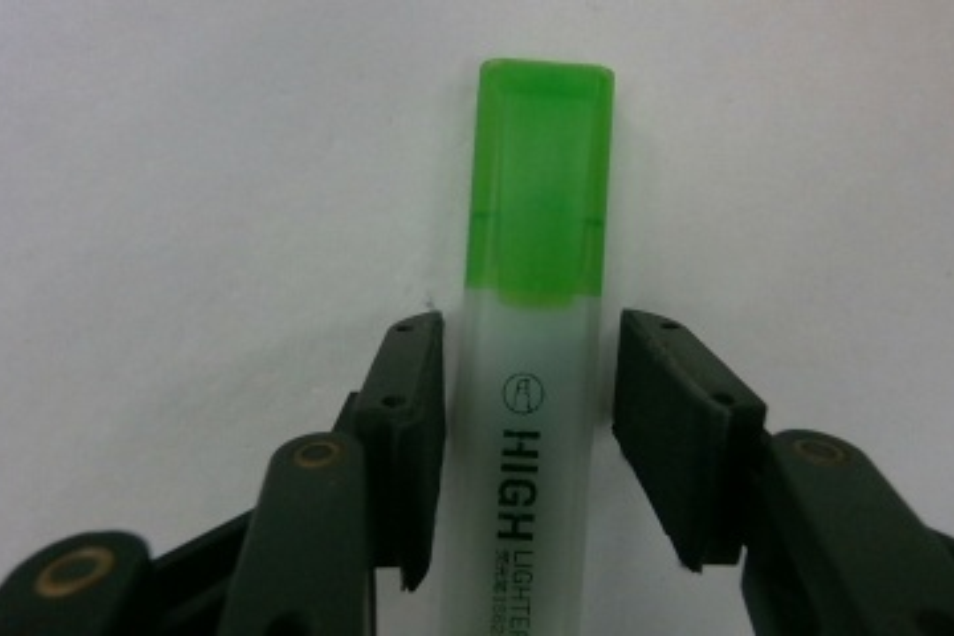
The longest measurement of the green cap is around 0.04 m.
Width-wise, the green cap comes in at 0.02 m.
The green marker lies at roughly 0.10 m from the camera.
